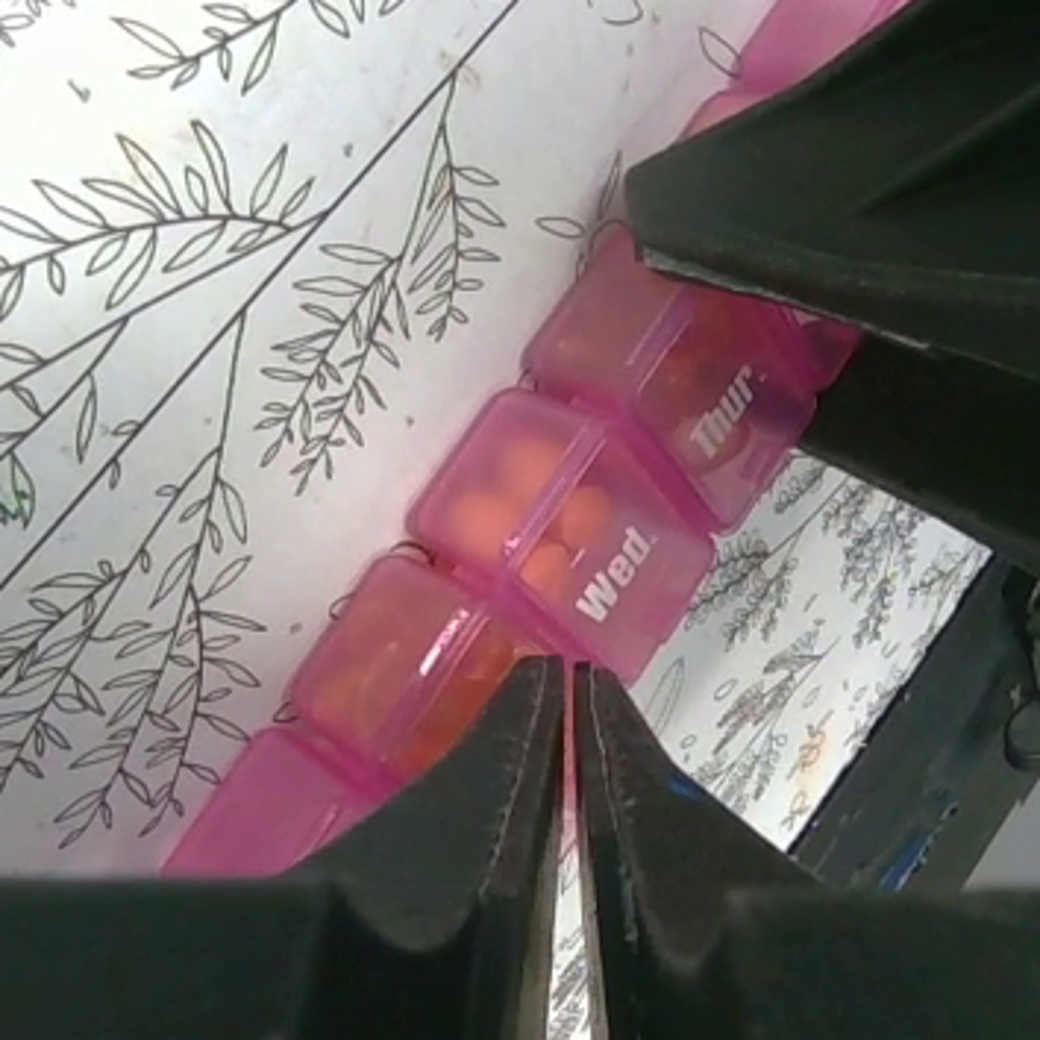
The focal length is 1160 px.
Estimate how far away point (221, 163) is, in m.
0.12
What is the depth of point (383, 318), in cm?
14.6
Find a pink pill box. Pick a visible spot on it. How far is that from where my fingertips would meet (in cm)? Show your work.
Where the fingertips would meet: pixel (565, 688), depth ≈ 14.9 cm
Pink pill box: pixel (550, 509), depth ≈ 15.1 cm
Forward = object depth − fingertip depth = 15.1 − 14.9 = 0.2 cm
Right of the fingertips ≈ -0.2 cm
Down from the fingertips ≈ -2.3 cm
Straight-line distance = √(forward² + right² + down²) = √(0.2² + (-0.2)² + (-2.3)²) = 2.3 cm
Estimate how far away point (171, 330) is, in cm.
12.7
